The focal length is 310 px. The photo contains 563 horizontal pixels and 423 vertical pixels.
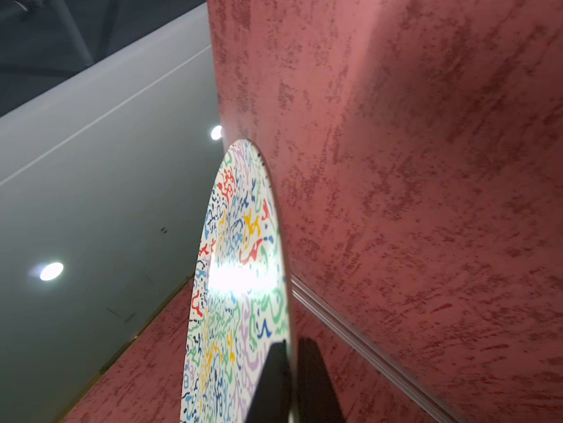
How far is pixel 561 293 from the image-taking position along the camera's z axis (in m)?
0.338

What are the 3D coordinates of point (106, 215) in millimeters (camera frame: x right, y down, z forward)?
(-1166, 13, 2143)

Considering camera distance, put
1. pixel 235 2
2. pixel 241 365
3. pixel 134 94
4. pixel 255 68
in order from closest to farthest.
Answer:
pixel 241 365 < pixel 235 2 < pixel 255 68 < pixel 134 94

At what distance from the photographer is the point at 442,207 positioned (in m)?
0.361

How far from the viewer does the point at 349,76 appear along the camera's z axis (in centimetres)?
31.8

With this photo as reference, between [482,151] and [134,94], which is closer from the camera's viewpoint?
[482,151]

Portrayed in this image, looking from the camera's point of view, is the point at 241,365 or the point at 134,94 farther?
the point at 134,94

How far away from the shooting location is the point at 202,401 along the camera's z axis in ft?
0.716

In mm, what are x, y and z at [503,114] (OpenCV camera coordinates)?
(183, -75, 248)

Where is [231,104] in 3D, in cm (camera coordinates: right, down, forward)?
(-8.1, -16.4, 50.1)

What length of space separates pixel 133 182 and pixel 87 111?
640 millimetres

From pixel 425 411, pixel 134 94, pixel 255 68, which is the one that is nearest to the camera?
pixel 255 68

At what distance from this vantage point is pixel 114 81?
165.7cm

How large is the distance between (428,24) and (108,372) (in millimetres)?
899

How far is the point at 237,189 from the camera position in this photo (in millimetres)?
197

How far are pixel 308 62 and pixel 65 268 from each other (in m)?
2.326

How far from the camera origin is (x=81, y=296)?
2.391 meters

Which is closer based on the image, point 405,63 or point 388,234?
point 405,63

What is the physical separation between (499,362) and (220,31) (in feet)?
2.043

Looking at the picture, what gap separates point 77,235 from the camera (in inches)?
80.30

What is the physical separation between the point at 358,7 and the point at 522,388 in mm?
589

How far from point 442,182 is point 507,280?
0.146 meters

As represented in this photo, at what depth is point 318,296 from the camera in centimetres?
86.1
